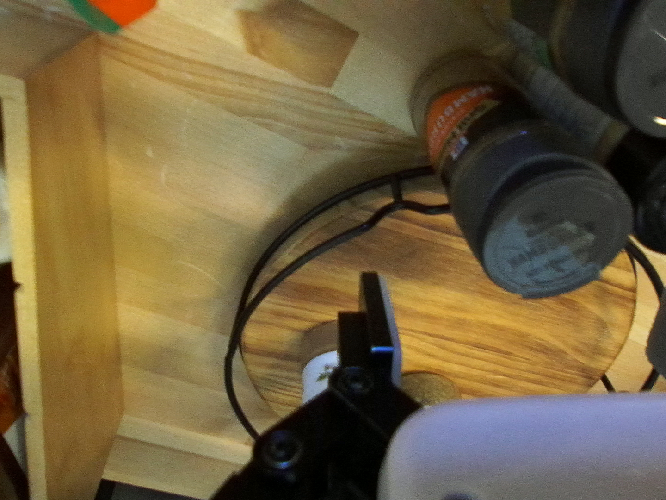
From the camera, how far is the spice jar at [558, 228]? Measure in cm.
13.3 cm

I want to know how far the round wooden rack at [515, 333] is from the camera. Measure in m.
0.282 m

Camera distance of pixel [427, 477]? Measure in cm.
6.9 cm

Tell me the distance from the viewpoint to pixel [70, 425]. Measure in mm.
237 mm

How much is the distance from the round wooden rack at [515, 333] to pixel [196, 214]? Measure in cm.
19.1 cm

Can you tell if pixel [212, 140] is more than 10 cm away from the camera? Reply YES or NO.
YES

